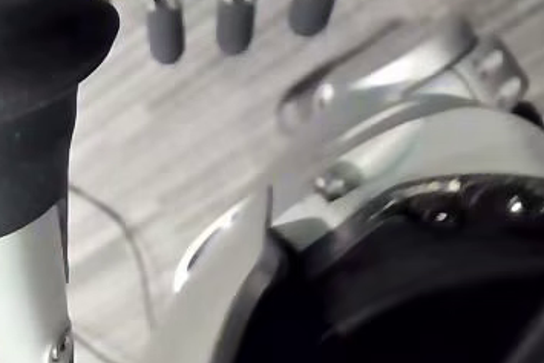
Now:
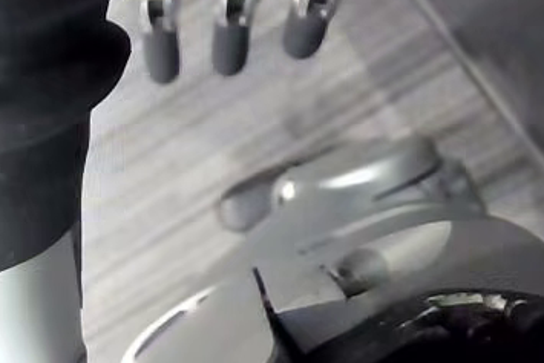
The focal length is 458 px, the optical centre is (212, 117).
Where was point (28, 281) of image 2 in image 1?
on the gripper
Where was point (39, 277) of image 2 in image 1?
on the gripper
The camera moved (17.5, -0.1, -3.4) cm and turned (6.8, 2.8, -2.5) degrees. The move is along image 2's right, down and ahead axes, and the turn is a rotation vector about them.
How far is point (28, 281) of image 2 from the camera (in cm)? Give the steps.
Same point in image 1: it moves with the camera, so can't triangulate
Depth: about 7.5 cm
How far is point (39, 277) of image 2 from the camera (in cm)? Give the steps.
Same point in image 1: it moves with the camera, so can't triangulate
Depth: about 7.6 cm
